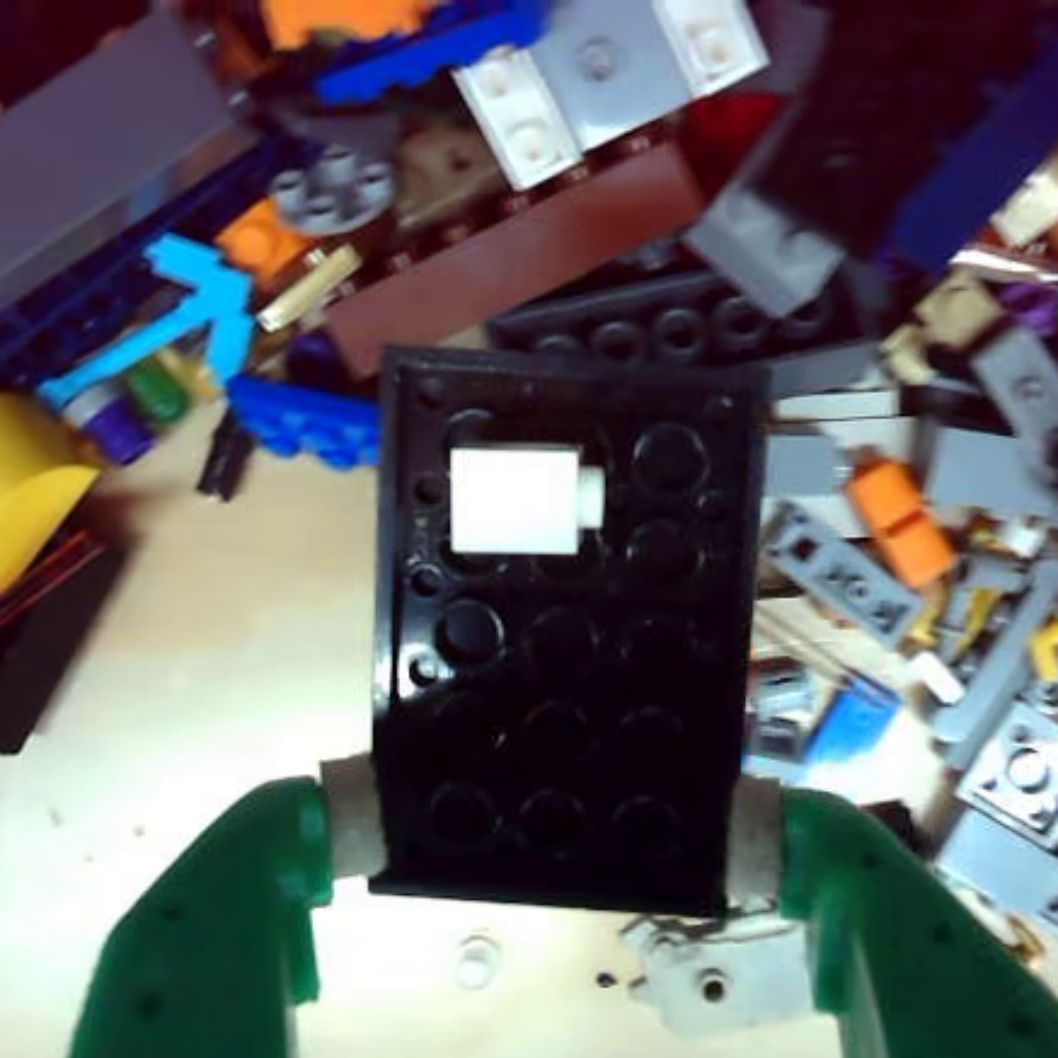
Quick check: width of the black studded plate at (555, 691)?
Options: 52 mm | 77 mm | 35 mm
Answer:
52 mm
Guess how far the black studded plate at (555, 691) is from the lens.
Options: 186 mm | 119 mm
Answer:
119 mm
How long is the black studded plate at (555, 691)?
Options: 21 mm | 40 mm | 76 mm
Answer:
76 mm
